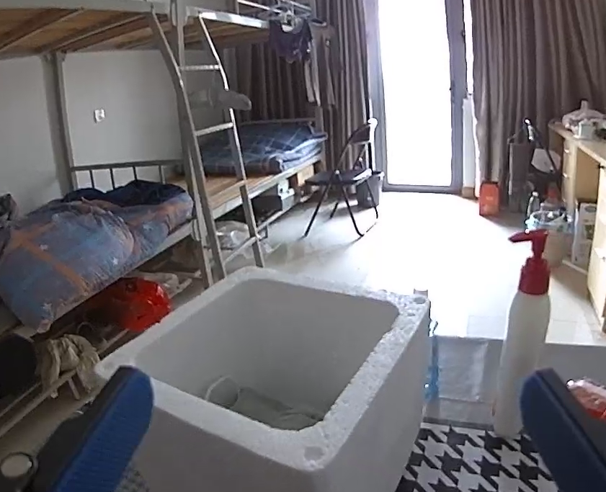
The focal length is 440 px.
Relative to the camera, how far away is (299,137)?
3.541 meters

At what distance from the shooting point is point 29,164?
2.166 metres

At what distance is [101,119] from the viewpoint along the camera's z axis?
8.617 ft

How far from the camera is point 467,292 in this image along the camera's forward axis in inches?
85.14

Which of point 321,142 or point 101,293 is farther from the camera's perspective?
point 321,142

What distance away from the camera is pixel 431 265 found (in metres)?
2.501

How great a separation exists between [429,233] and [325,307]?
2.761 metres

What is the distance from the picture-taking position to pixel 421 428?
39.5 centimetres

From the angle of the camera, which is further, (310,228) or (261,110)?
(261,110)

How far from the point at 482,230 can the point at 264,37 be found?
210.6 centimetres

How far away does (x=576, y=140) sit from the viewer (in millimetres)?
2154

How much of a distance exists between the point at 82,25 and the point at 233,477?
2.093 meters

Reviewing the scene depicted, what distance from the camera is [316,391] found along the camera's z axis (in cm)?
36.8

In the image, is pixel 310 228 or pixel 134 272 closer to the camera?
pixel 134 272

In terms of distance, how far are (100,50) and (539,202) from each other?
307.9cm

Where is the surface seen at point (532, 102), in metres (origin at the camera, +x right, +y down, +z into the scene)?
(1.857, -1.182, 3.130)

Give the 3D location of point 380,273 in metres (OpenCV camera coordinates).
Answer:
(0.433, 0.155, 2.462)
